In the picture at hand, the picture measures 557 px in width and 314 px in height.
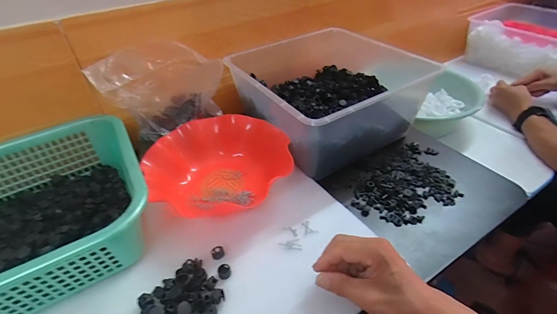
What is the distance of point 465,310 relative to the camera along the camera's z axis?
1.068 feet

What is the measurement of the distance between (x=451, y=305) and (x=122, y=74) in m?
0.570

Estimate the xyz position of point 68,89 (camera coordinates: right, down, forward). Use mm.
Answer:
(-363, -116, 525)

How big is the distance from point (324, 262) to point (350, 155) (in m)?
0.214

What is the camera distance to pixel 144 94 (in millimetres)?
556

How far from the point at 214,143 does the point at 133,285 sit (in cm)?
25.9

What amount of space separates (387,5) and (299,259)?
44.76 inches

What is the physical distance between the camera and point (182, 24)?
52.6 centimetres

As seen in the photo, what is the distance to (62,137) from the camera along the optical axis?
0.513 m

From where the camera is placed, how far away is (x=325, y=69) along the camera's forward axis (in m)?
0.726

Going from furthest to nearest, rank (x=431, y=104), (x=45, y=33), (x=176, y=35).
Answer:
(x=431, y=104)
(x=176, y=35)
(x=45, y=33)

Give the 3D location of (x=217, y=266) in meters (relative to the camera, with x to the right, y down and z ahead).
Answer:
(-0.079, 0.141, 0.392)

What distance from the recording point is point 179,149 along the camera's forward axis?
0.522 m

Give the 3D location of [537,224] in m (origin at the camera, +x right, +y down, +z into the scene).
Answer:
(0.783, 0.205, 0.917)

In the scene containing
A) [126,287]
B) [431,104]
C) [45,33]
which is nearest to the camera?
[126,287]

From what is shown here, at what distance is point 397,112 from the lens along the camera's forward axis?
25.45 inches

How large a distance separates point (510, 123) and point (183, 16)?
33.46 inches

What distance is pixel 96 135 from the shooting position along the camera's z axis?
52.7 cm

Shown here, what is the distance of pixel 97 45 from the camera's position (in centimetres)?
49.0

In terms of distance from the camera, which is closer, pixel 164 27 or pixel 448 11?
pixel 164 27

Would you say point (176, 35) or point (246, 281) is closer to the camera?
point (246, 281)

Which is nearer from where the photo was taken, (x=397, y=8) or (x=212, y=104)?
(x=212, y=104)

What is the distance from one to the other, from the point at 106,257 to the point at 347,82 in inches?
21.71
